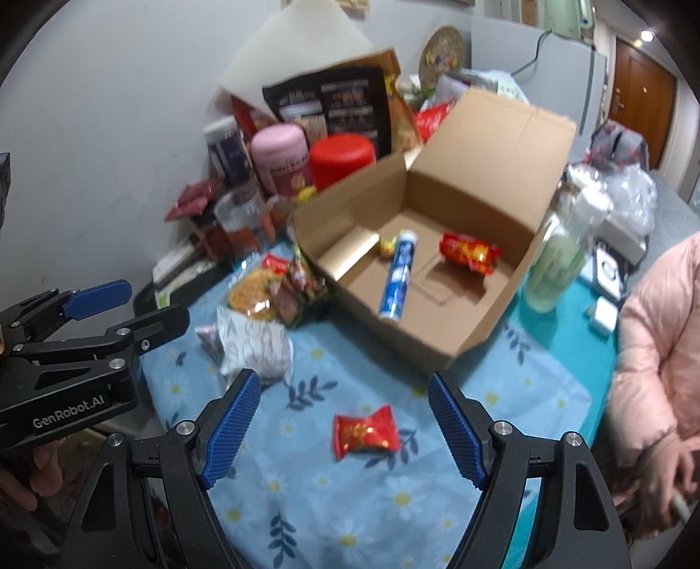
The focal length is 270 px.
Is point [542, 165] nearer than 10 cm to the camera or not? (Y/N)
N.
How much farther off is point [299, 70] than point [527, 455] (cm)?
It's 35.2 cm deeper.
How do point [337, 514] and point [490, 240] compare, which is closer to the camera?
It looks like point [337, 514] is nearer.
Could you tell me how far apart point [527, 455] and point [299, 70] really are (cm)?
65.1 cm
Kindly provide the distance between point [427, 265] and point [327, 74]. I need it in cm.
Around 36.9 cm, point to point.
